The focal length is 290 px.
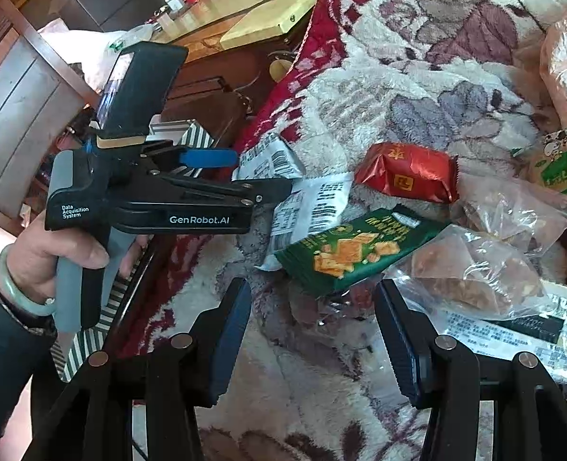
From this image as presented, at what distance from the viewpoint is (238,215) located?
6.54 inches

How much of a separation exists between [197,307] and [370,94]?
0.256 metres

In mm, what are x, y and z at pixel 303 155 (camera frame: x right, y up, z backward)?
(17, 66, -254)

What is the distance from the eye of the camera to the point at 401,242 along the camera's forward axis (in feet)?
0.482

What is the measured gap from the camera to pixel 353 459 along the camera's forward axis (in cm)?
13.4

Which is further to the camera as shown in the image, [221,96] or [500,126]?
[221,96]

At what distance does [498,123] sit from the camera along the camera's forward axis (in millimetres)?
190

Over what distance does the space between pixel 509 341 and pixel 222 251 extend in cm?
22.0

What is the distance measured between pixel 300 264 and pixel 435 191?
0.095 m

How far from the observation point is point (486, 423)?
11.1cm

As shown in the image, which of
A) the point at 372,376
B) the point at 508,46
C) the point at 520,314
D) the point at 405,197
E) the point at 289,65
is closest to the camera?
the point at 520,314

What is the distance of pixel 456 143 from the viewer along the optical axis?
198 mm

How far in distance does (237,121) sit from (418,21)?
26.0 cm

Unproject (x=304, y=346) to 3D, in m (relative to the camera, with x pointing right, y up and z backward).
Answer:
(0.012, -0.070, -0.168)

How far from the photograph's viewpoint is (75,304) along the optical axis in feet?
0.555

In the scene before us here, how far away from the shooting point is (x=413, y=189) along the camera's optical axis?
17.2 cm

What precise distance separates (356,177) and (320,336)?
104 mm

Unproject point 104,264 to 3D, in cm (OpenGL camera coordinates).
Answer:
(-10.5, -2.0, -14.8)

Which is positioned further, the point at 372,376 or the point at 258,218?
the point at 258,218

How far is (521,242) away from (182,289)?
0.264 meters

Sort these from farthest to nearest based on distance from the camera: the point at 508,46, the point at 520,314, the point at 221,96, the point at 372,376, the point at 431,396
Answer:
the point at 221,96
the point at 508,46
the point at 372,376
the point at 520,314
the point at 431,396

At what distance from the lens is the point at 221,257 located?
0.789 feet

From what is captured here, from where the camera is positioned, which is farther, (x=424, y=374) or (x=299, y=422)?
(x=299, y=422)
